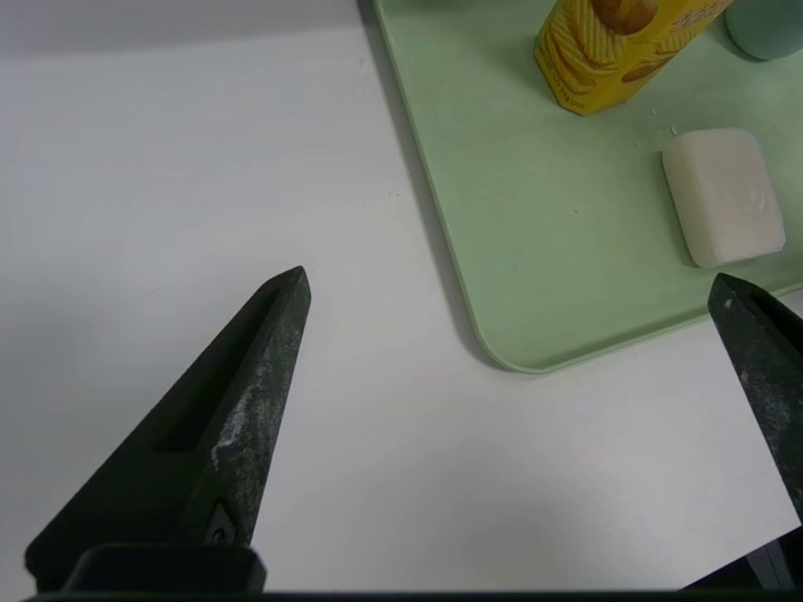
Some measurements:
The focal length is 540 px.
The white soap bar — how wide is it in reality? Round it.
Best guess: 6 cm.
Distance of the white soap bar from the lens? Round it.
Approximately 33 cm.
